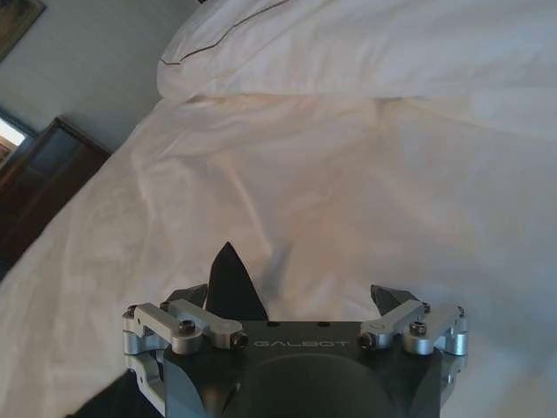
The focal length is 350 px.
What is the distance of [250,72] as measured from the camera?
535 millimetres

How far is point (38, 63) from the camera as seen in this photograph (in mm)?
2707

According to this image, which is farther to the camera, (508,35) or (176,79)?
(176,79)

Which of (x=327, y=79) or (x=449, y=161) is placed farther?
(x=327, y=79)

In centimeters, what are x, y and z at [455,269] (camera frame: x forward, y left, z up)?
(20.1, -10.3, -3.5)

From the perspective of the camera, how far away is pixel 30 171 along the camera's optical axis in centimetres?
249.8

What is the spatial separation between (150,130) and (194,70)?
287 mm

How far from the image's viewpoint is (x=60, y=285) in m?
0.748

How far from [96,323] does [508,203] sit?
0.518 meters

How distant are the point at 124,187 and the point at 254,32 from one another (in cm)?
52.6

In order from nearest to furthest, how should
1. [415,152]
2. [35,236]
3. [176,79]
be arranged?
1. [415,152]
2. [176,79]
3. [35,236]

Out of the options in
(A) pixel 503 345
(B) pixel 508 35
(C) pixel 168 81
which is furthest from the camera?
(C) pixel 168 81

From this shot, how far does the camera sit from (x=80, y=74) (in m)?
2.858

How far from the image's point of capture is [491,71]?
8.62 inches

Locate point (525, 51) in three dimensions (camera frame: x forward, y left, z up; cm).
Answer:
(20.0, -14.2, 9.0)

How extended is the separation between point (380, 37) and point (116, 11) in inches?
130.31

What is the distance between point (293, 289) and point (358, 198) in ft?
0.304

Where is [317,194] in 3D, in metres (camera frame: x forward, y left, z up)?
(0.334, -0.037, 0.013)

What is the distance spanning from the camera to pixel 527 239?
184mm

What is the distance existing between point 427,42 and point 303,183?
0.167 meters

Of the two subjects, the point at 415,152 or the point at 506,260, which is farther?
the point at 415,152

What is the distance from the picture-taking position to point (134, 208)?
2.256 ft

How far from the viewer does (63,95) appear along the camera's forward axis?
284.0 centimetres
